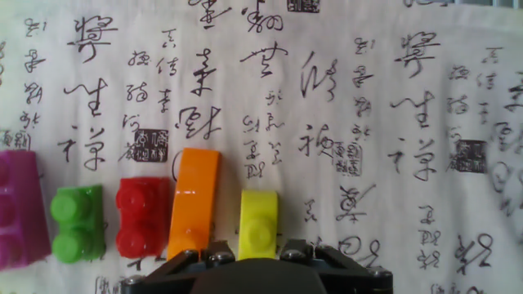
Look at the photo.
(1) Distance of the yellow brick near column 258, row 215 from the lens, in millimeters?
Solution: I'd estimate 299 mm.
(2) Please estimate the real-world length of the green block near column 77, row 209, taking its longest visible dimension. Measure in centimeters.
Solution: That's around 5.8 cm.
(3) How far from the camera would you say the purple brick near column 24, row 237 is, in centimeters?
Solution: Maybe 29.8 cm.
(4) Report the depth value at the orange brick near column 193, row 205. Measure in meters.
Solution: 0.303 m or so.
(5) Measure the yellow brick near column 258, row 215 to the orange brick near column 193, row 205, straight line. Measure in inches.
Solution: About 2.1 in, straight-line.
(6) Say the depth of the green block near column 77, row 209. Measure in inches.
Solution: Roughly 11.7 in from the viewpoint.
